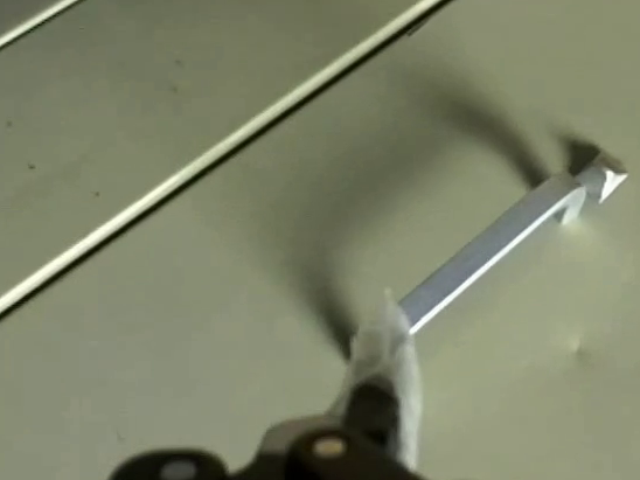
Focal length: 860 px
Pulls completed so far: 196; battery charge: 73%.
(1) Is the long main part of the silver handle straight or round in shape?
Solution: Straight
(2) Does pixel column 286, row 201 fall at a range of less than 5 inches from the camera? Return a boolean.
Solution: false
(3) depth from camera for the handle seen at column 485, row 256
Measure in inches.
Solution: 10.9 inches
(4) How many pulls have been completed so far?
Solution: 196 pulls
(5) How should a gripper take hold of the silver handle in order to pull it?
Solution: Grip the bar firmly, pull steadily
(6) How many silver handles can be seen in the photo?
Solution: One
